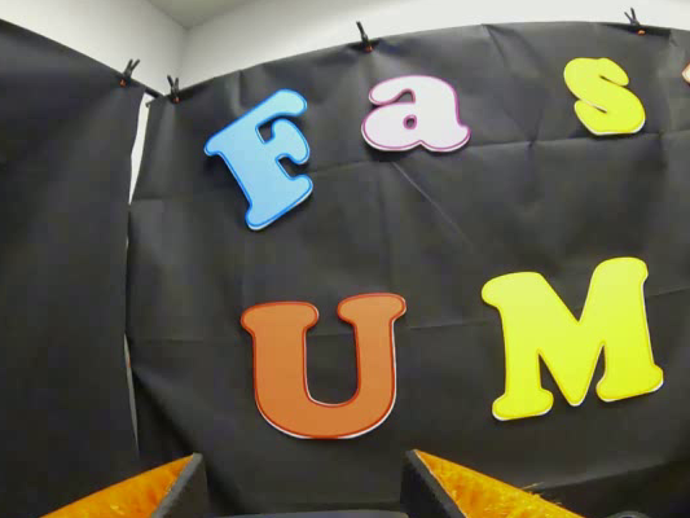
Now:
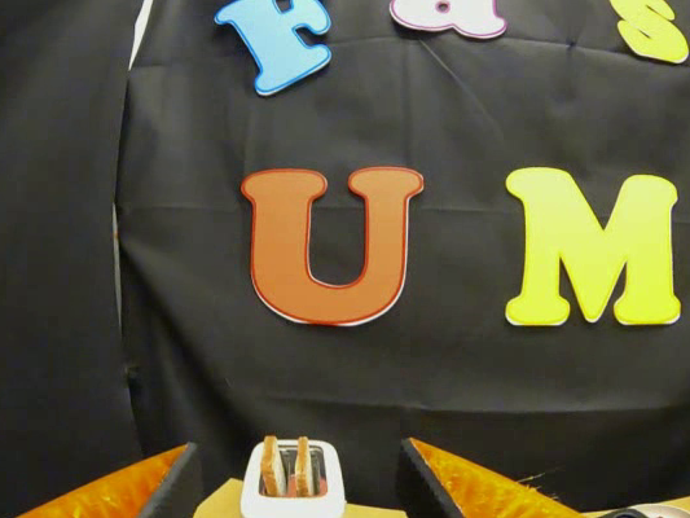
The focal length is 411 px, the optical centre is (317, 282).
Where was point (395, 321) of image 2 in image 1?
[390, 431]
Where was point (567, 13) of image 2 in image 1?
[525, 105]
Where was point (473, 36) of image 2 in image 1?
[439, 150]
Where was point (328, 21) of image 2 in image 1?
[307, 149]
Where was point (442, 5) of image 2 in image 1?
[409, 121]
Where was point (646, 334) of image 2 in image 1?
[632, 405]
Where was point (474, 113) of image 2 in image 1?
[446, 229]
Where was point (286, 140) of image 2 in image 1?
[278, 272]
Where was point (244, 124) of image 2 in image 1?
[238, 258]
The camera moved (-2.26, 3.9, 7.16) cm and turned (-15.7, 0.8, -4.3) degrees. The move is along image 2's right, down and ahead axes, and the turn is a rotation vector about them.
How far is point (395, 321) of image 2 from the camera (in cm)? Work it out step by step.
Match in image 1: (390, 431)
Lens distortion: too large to triangulate
Depth: about 66.4 cm
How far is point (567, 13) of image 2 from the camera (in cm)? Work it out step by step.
Match in image 1: (525, 105)
Lens distortion: too large to triangulate
Depth: about 52.5 cm
